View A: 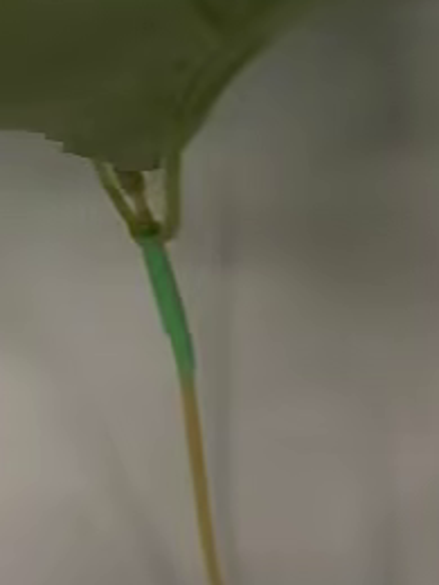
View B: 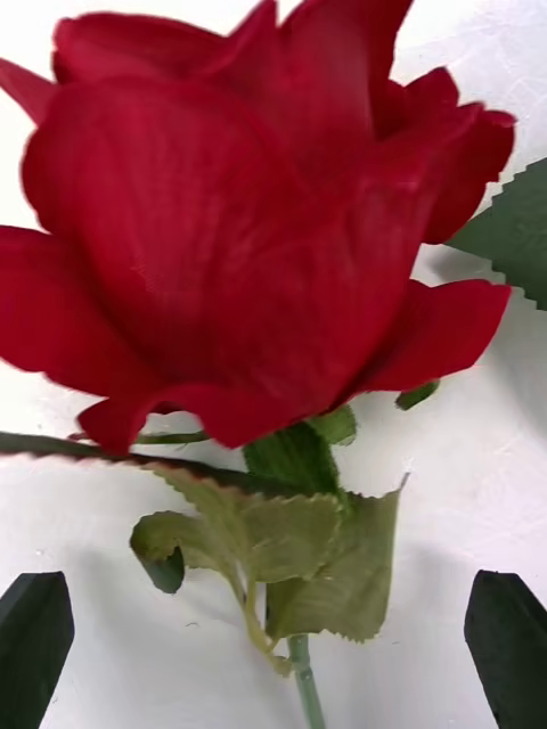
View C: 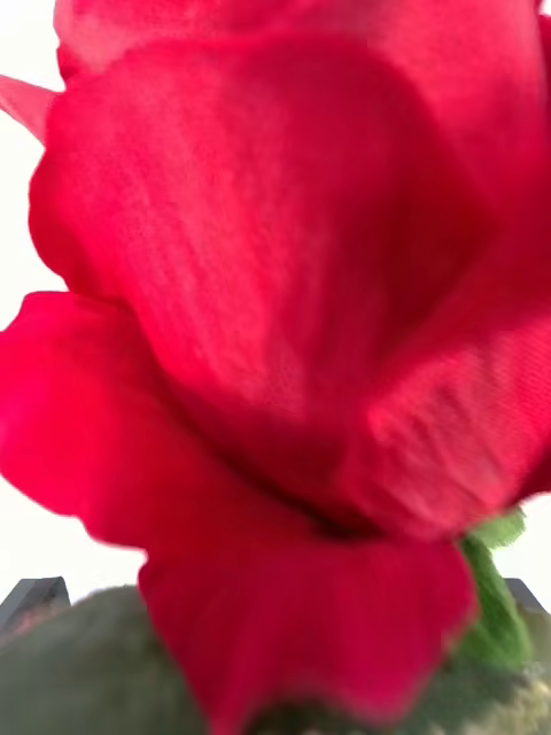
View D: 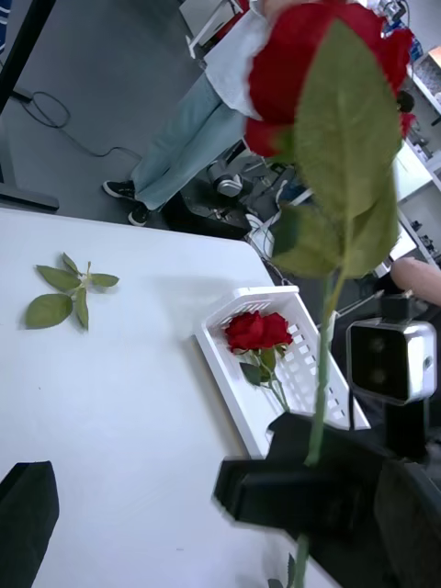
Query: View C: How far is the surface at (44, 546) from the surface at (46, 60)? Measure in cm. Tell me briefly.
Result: 11.0cm
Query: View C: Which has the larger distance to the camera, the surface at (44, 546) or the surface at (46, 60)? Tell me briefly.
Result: The surface at (44, 546) lies farther out.
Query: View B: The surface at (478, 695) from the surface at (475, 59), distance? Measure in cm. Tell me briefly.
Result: Just about 19.2cm.
